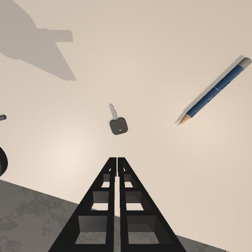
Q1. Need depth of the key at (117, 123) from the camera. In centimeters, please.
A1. 26.1

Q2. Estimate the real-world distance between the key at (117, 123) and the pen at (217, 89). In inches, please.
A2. 5.7

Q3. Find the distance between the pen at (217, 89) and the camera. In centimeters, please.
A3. 23.6

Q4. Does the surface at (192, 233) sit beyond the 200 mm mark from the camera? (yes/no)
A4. yes

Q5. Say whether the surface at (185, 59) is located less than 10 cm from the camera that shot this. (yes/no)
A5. no

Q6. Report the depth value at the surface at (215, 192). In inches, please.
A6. 12.7

